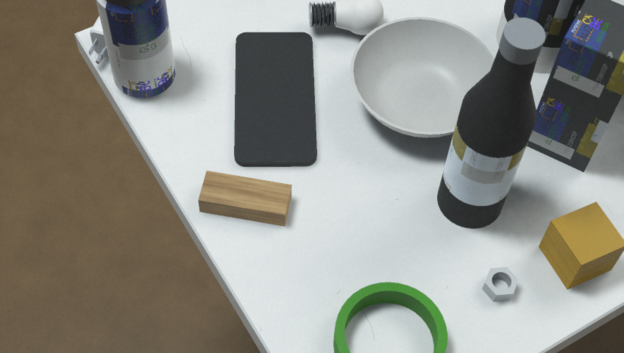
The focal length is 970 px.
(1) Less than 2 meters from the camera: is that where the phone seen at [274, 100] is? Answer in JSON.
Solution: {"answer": true}
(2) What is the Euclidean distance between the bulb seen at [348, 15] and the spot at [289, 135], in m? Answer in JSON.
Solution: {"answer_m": 0.144}
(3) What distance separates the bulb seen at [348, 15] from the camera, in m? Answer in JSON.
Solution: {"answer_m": 0.964}
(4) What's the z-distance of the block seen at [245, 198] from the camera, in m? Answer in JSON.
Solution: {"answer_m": 0.860}
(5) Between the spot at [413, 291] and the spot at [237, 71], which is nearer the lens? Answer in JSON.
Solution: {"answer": "spot at [413, 291]"}
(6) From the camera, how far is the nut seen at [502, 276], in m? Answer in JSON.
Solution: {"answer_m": 0.843}
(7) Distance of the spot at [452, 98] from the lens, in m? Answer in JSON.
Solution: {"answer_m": 0.948}
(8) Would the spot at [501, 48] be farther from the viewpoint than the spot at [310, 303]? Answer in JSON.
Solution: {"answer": false}
